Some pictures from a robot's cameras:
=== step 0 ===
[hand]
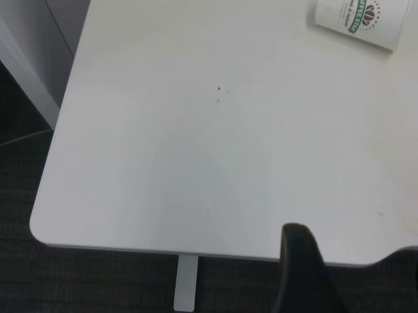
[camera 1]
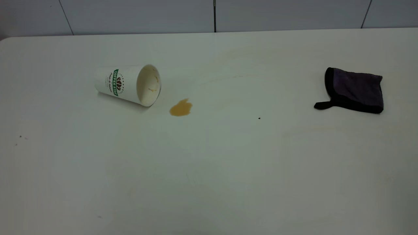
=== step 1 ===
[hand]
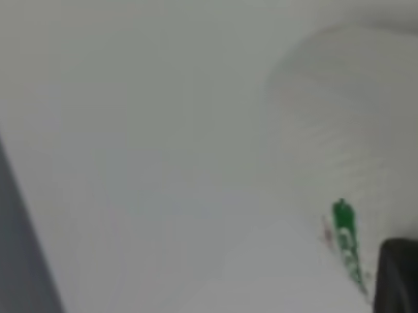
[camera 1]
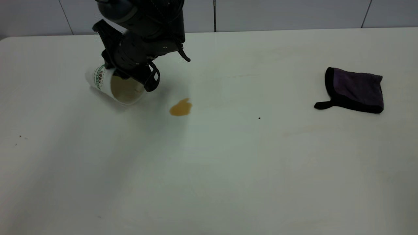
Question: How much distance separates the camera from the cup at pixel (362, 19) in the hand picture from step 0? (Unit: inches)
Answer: 21.4 inches

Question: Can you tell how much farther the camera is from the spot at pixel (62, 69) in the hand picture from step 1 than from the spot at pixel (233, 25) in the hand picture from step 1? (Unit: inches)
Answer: 4.4 inches

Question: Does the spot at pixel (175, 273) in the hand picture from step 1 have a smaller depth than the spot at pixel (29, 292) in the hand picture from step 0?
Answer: yes

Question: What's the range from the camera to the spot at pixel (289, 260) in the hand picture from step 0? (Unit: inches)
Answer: 4.0 inches

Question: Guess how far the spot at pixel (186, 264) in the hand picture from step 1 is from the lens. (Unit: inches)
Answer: 13.0 inches

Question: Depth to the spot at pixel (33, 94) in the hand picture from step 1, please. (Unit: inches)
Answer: 16.2 inches

